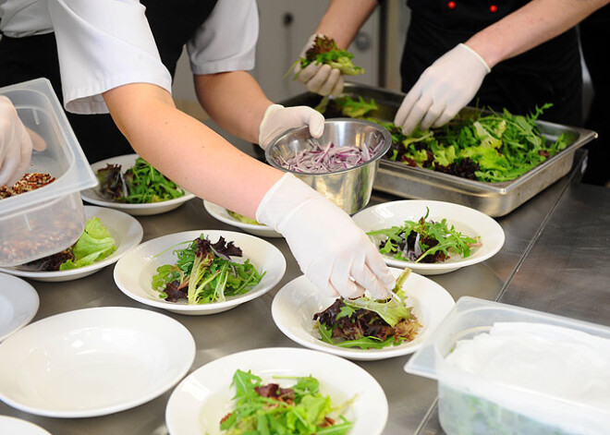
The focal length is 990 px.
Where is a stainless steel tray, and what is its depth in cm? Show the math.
Location: (458, 186)
Endpoints: (281, 102), (555, 180)
Apparent size = sqrt((555 - 281)^2 + (180 - 102)^2) = 285 px
True size ≈ 46.6 cm
Distance = focal length * true size / apparent size = 990 * 46.6 / 285 = 161.9 cm
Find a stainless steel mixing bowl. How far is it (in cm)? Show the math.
Location: (342, 180)
Endpoints: (269, 145), (376, 168)
Apparent size = sqrt((376 - 269)^2 + (168 - 145)^2) = 109 px
True size ≈ 16.1 cm
Distance = focal length * true size / apparent size = 990 * 16.1 / 109 = 146.2 cm
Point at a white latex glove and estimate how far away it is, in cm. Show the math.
Location: (324, 240)
Endpoints: (271, 188), (384, 297)
Apparent size = sqrt((384 - 271)^2 + (297 - 188)^2) = 157 px
True size ≈ 20.0 cm
Distance = focal length * true size / apparent size = 990 * 20.0 / 157 = 126.1 cm
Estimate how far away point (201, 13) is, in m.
1.665
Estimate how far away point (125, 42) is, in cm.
135.4
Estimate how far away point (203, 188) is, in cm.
131.5
